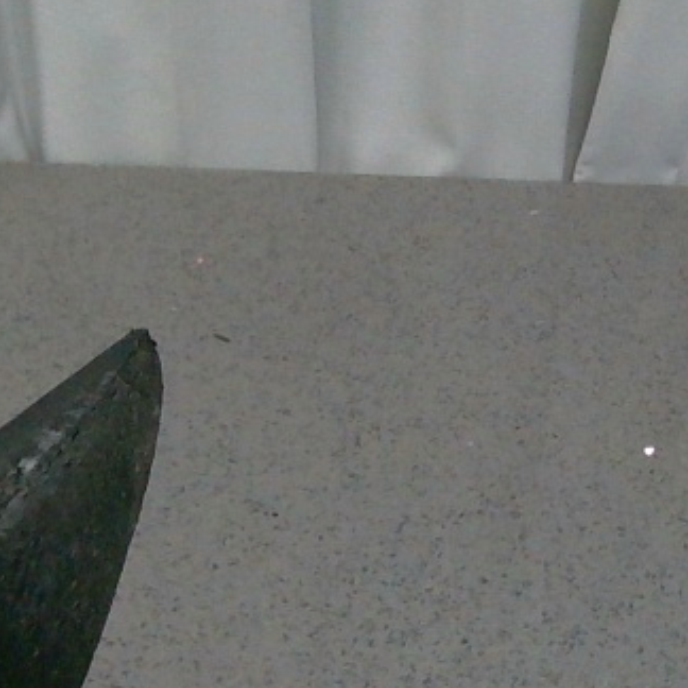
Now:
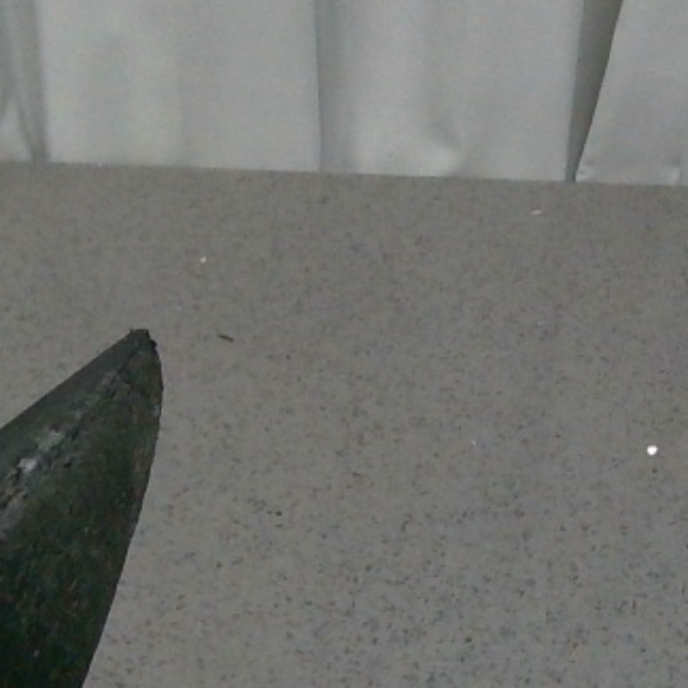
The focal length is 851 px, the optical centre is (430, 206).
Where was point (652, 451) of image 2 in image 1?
[650, 451]
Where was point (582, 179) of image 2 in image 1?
[580, 179]
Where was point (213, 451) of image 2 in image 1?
[209, 452]
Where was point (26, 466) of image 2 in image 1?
on the gripper
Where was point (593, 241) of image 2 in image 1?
[590, 241]
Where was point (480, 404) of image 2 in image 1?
[477, 405]
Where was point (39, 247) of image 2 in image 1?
[35, 248]
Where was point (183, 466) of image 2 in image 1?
[179, 467]
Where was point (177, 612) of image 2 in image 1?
[173, 614]
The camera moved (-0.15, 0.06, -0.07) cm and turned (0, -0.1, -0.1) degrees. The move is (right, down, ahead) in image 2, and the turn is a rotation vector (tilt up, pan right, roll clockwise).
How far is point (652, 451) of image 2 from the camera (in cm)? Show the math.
In image 1: (650, 451)
Lens distortion: small
Corrected for the turn = (650, 451) rotated by (0, 0.1, 0.1) degrees = (651, 451)
Parallax in x = 651 - 652 = -1 px, too small to triangulate
Estimated depth ≈ 44.9 cm
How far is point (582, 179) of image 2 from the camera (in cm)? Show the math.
In image 1: (580, 179)
Lens distortion: small
Corrected for the turn = (580, 179) rotated by (0, 0.1, 0.1) degrees = (582, 179)
Parallax in x = 582 - 582 = 0 px, too small to triangulate
Estimated depth ≈ 66.6 cm
